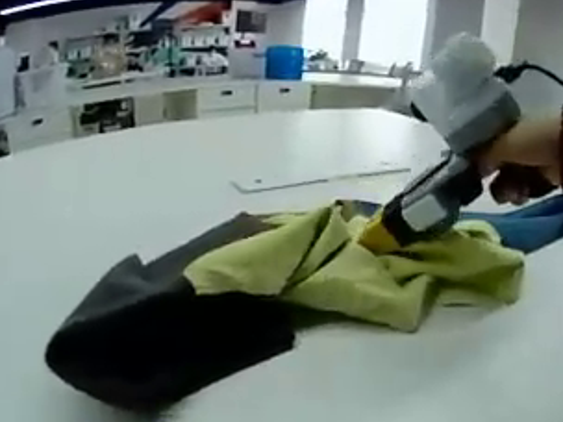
<question>what's the real distance the surface at (476, 382) to the surface at (417, 387)
Options: 4.1 cm | 2.4 cm | 0.8 cm | 1.4 cm</question>
<answer>4.1 cm</answer>
<question>What's the distance to the surface at (130, 58) from the camera position?
Options: 270.8 cm | 1115.5 cm | 549.6 cm</question>
<answer>549.6 cm</answer>
<question>Which has the lower depth value, the surface at (365, 389) or the surface at (399, 21)?
Options: the surface at (365, 389) | the surface at (399, 21)</question>
<answer>the surface at (365, 389)</answer>
<question>Looking at this photo, what's the depth of the surface at (476, 382)?
Options: 20.5 cm | 82.2 cm | 41.0 cm | 10.2 cm</question>
<answer>20.5 cm</answer>
<question>Depth estimate for the surface at (62, 250), please.
Options: 70.6 cm | 37.2 cm</question>
<answer>37.2 cm</answer>
